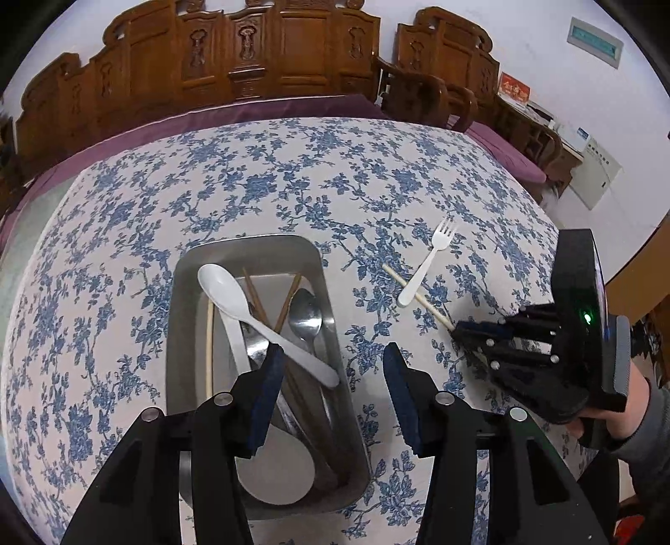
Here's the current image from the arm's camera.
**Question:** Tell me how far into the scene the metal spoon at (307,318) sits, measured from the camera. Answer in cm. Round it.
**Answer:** 23 centimeters

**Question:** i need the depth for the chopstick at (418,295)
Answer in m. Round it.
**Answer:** 0.26 meters

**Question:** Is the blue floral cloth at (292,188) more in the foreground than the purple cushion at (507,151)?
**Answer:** yes

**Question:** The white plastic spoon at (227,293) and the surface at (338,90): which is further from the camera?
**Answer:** the surface at (338,90)

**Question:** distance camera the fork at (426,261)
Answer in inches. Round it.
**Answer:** 11 inches

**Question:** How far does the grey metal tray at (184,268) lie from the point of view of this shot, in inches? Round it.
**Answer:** 8 inches

